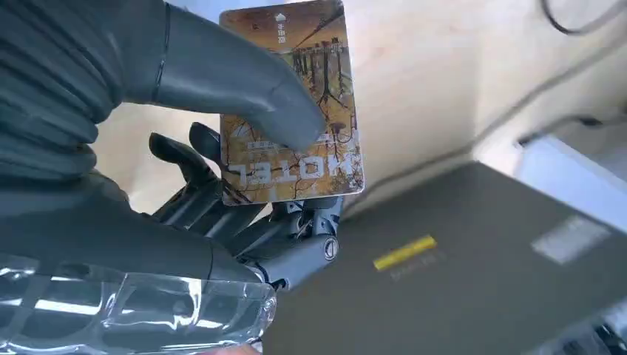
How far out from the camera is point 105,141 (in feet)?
0.903

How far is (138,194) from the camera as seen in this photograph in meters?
0.331
